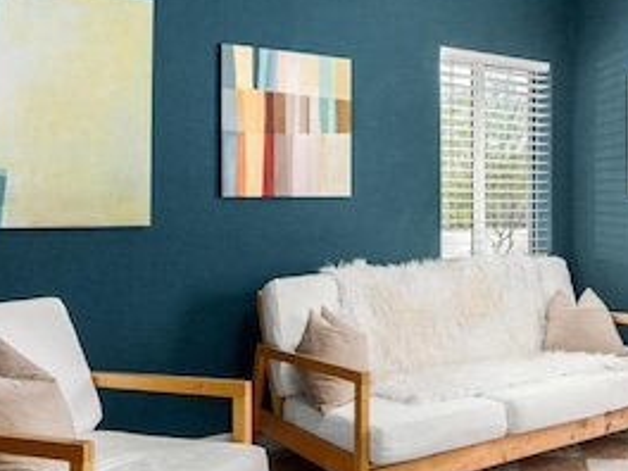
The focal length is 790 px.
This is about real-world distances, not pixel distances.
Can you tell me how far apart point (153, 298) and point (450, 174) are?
1.87m

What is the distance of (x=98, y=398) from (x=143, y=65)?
55.5 inches

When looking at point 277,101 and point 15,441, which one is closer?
point 15,441

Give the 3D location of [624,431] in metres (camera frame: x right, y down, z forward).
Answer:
(1.64, 1.03, 4.07)

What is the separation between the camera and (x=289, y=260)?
13.1 ft

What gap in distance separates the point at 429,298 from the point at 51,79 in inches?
78.8

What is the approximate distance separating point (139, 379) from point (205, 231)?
3.23 feet

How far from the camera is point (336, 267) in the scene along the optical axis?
3927 mm

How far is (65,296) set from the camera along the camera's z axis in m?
3.42

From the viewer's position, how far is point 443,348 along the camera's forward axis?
3.86m

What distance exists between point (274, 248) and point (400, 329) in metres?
0.73

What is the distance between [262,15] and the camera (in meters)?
3.82

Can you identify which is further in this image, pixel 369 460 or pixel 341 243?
pixel 341 243

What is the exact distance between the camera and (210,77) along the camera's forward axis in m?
3.69

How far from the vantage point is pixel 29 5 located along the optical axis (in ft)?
10.6

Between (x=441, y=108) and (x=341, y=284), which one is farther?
(x=441, y=108)

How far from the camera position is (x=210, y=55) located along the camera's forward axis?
369 centimetres

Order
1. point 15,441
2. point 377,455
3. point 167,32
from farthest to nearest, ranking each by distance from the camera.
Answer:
point 167,32
point 377,455
point 15,441

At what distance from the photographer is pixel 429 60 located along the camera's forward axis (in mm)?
4373

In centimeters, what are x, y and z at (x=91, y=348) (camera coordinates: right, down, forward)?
(-93, 47, 348)

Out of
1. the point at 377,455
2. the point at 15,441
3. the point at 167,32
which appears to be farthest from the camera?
the point at 167,32

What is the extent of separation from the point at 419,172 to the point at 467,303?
81cm

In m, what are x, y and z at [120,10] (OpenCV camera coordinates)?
(-0.82, -0.97, 3.43)
